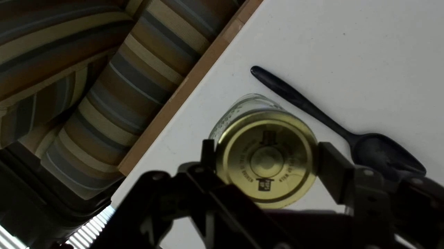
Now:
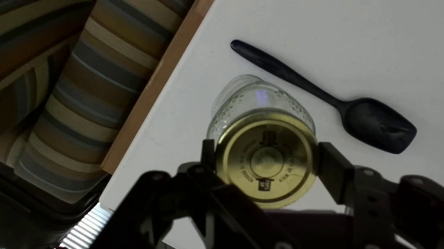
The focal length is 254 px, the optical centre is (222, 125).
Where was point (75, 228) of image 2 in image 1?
[83, 228]
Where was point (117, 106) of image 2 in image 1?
[141, 114]
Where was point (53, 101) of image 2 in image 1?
[86, 103]
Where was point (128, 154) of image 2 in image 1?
[144, 159]
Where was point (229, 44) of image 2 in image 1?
[249, 69]
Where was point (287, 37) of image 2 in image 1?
[304, 68]
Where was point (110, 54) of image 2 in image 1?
[142, 67]
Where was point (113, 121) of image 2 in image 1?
[135, 127]
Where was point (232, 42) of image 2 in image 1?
[252, 67]
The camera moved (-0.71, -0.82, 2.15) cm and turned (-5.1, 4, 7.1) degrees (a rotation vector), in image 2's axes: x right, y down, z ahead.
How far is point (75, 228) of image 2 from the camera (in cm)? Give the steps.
Match in image 1: (83, 228)
Lens distortion: small
With the camera's turn undone = (83, 228) rotated by (5.1, -4, -7.1) degrees = (77, 223)
Shift in y = 223 - 228 = -5 px, too small to triangulate
Depth by eye ≈ 85.7 cm
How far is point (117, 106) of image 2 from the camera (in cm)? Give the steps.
Match in image 1: (141, 114)
Lens distortion: small
With the camera's turn undone = (141, 114) rotated by (5.1, -4, -7.1) degrees = (118, 102)
Shift in y = 102 - 106 = -4 px, too small to triangulate
Depth by eye ≈ 39.1 cm
